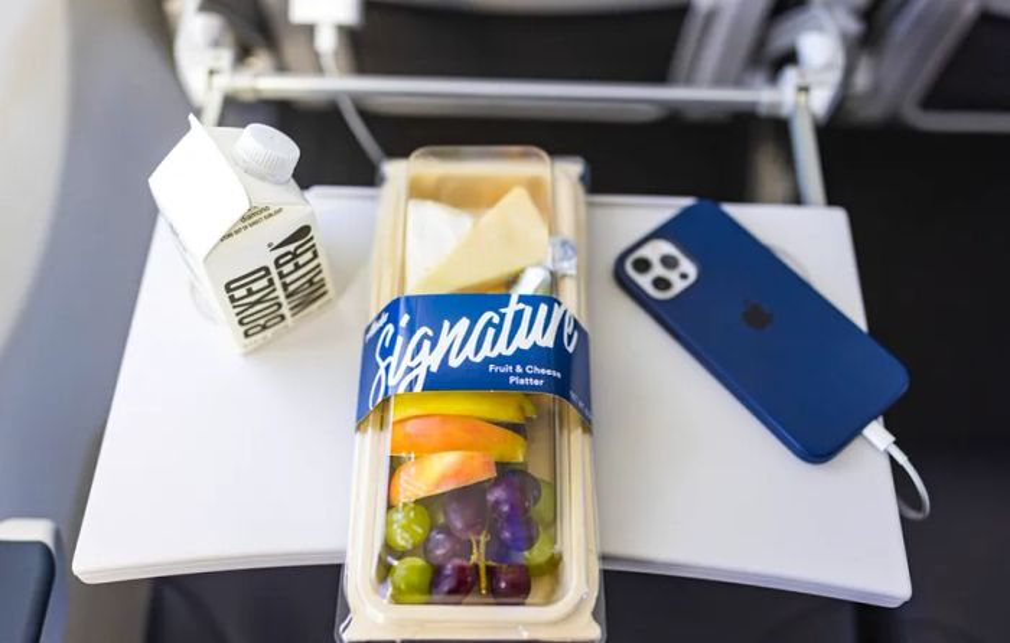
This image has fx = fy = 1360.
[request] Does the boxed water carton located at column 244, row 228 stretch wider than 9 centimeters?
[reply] no
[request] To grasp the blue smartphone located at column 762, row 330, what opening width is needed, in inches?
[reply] 2.5 inches
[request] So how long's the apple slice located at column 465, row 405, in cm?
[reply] That's around 6.2 centimeters.
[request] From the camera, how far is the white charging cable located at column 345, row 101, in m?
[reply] It's 0.867 meters away.
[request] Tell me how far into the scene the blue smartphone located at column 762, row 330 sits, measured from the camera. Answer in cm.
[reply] That's 66.2 centimeters.
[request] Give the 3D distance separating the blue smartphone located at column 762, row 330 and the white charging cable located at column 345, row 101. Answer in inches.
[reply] Around 13.3 inches, point to point.
